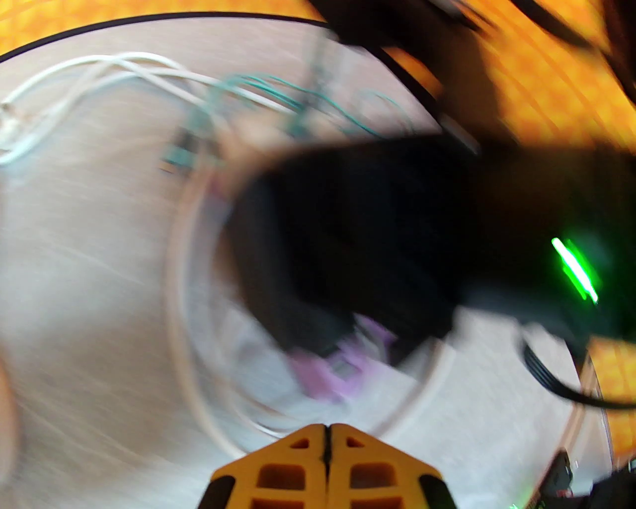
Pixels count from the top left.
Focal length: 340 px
For this image, determine the depth of the spot at pixel <48, 272>.
a. 12 inches
b. 26 inches
c. 6 inches
d. 55 inches
c
For this image, determine the depth of the spot at pixel <82, 170>.
a. 12 inches
b. 7 inches
b
For this image, determine the depth of the spot at pixel <174, 88>.
a. 10 inches
b. 7 inches
a
For this image, determine the depth of the spot at pixel <502, 262>.
a. 2 inches
b. 3 inches
c. 1 inch
b
For this image, determine the depth of the spot at pixel <480, 186>.
a. 3 inches
b. 6 inches
c. 4 inches
a
For this image, determine the depth of the spot at pixel <298, 316>.
a. 2 inches
b. 4 inches
b
